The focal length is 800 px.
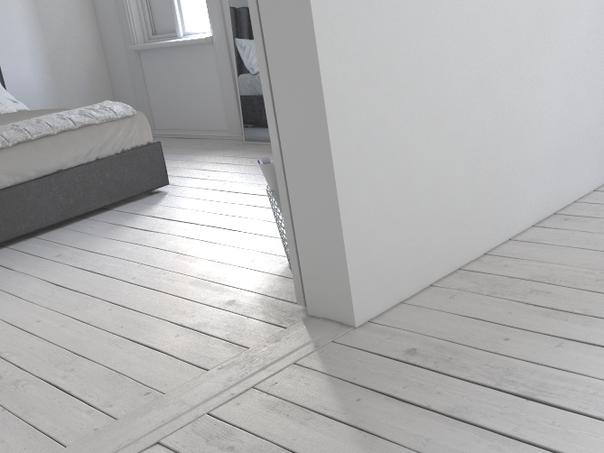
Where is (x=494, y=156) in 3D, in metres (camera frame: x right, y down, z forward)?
(0.73, -0.27, 3.13)

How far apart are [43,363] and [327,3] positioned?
5.07ft

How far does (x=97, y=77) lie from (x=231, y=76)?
1830 millimetres

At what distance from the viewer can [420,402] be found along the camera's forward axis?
2.15 meters

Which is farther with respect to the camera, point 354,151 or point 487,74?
point 487,74

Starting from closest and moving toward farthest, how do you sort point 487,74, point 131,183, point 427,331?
point 427,331 < point 487,74 < point 131,183

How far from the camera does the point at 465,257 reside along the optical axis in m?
3.07

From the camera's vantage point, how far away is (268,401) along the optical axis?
2.28 m

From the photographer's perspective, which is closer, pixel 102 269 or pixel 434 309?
pixel 434 309

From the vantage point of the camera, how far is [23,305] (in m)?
3.37

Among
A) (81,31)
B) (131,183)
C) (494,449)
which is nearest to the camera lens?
(494,449)

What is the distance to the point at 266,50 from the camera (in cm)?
256

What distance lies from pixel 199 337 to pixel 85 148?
2.17 metres

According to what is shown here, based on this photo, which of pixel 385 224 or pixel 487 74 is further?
pixel 487 74

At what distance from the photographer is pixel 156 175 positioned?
4.97 m

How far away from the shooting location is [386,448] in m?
1.97

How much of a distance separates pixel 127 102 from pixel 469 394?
231 inches

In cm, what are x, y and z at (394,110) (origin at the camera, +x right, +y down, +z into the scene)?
(31, -38, 269)

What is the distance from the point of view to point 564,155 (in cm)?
351

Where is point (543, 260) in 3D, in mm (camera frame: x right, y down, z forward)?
(883, 125, 2999)

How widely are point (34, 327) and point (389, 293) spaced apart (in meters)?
1.41

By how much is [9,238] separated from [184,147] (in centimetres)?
233

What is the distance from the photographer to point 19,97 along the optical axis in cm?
690
